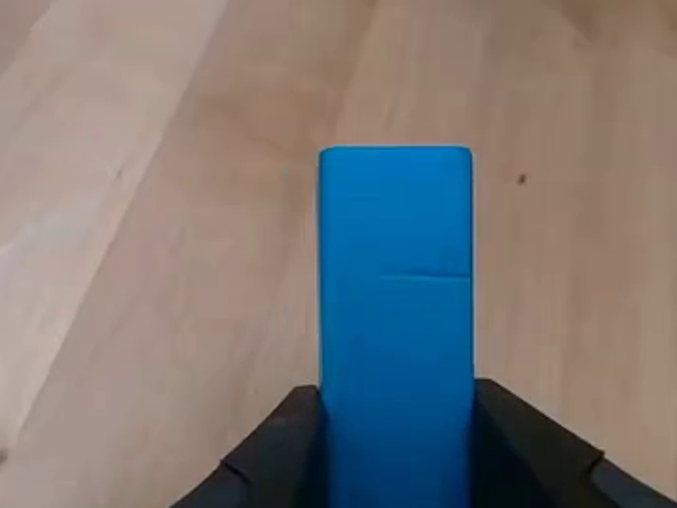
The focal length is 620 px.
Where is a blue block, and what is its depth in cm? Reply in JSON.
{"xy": [397, 190], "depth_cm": 9.6}
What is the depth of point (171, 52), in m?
0.191
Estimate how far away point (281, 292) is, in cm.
17.4
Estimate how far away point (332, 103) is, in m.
0.204
